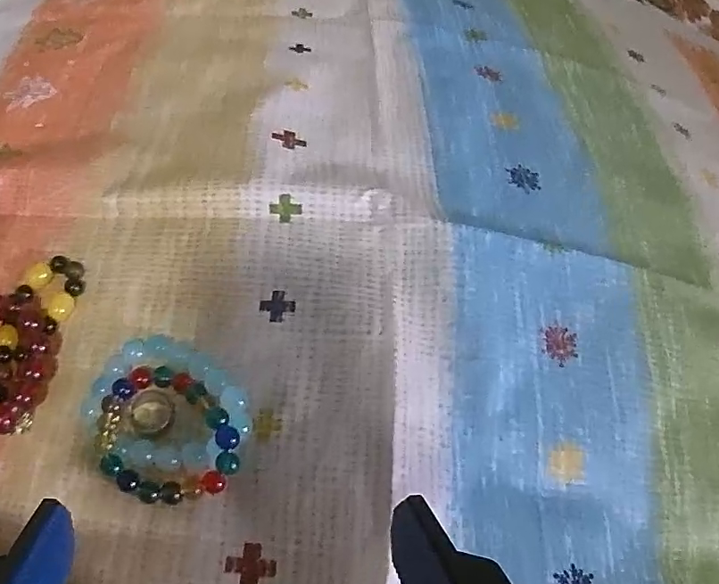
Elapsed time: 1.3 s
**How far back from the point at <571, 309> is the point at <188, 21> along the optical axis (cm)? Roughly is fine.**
By about 11 cm.

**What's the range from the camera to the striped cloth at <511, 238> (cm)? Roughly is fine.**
Looks like 29 cm.

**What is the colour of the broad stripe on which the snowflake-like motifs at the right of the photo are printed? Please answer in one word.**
Blue

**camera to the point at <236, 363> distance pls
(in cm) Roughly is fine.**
Somewhere near 23 cm.

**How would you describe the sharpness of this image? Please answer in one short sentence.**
The image is somewhat soft and grainy, though the main objects remain recognisable.

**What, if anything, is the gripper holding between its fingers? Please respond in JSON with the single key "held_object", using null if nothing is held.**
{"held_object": null}

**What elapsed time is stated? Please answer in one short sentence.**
The stated elapsed time is 1.3 s.

